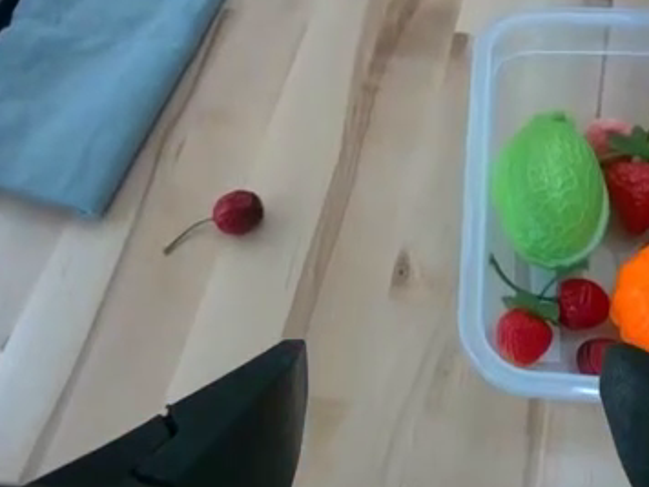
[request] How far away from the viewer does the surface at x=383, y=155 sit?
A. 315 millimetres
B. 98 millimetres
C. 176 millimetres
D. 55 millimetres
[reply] A. 315 millimetres
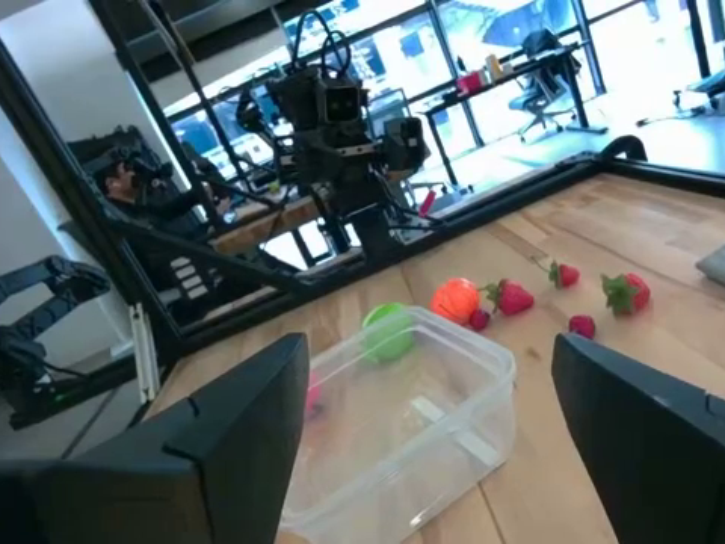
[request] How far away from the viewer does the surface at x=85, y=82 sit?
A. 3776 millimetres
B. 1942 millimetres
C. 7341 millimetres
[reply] A. 3776 millimetres
